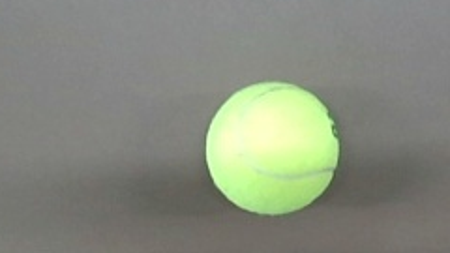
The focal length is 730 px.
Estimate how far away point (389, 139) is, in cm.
39.2
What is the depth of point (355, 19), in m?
0.387
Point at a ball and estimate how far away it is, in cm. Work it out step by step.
Position in the image: (274, 148)
Opposite edges: (205, 148), (340, 148)
Apparent span = 340 − 205 = 135 px
Actual span ≈ 6.7 cm
Depth = focal length × actual span ÷ apparent span = 730 × 6.7 ÷ 135 = 36.2 cm
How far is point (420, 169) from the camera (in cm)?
39.4
